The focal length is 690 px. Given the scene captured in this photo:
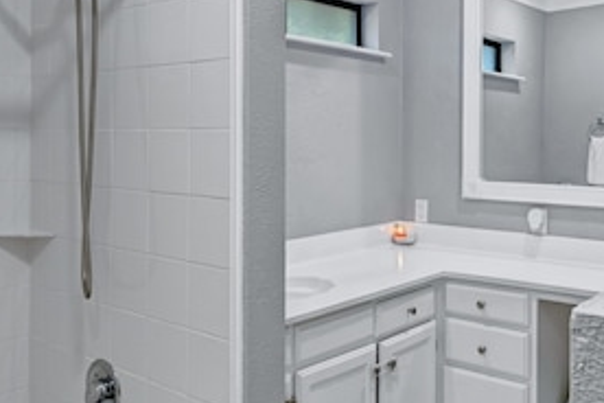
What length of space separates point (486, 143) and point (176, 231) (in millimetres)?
2049

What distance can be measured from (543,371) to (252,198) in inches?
65.5

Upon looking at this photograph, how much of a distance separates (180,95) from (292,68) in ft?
4.34

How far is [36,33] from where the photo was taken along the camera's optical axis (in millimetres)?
2076

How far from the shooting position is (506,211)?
3266mm

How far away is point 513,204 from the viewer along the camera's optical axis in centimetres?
325

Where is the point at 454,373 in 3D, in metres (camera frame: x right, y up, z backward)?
(0.62, -0.69, -2.85)

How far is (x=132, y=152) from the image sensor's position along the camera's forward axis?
178 cm

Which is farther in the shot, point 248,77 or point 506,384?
point 506,384

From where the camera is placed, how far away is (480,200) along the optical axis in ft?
10.9

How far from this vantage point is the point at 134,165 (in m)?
1.77

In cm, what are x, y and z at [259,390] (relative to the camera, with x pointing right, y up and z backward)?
(-10, -43, -162)

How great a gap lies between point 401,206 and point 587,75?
111 cm

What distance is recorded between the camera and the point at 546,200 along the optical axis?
3150 millimetres

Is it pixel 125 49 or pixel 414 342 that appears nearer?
pixel 125 49

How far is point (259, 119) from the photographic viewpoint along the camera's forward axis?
5.15 feet

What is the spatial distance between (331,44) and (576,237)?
1.38m

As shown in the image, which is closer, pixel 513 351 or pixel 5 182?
pixel 5 182

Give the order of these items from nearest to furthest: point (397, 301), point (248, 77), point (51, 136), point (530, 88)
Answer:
point (248, 77) → point (51, 136) → point (397, 301) → point (530, 88)

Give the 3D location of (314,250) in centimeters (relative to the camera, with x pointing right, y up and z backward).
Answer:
(5, -21, -307)

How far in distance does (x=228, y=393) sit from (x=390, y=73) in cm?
228

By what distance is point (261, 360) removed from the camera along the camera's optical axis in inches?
63.6

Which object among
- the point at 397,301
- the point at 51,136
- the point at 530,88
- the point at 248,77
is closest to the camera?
the point at 248,77
